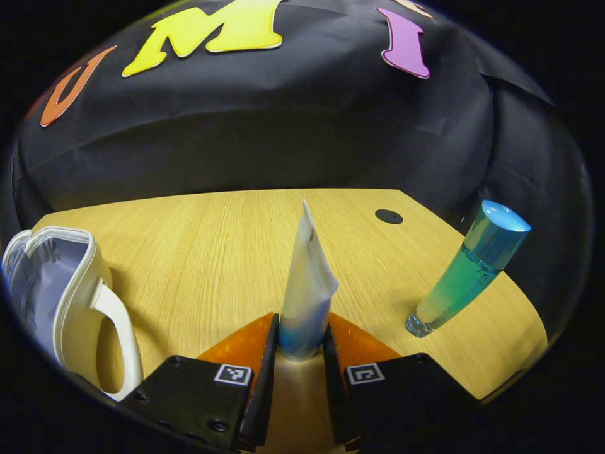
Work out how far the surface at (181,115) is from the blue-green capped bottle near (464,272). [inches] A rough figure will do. Somewhere around 18 in.
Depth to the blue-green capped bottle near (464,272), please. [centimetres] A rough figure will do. Around 10 cm.
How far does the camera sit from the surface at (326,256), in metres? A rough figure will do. 0.23 m, roughly.
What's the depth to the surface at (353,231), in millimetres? 283 mm from the camera.
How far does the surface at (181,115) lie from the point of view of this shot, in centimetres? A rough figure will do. Looks like 26 cm.
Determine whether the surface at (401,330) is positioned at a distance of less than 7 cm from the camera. no
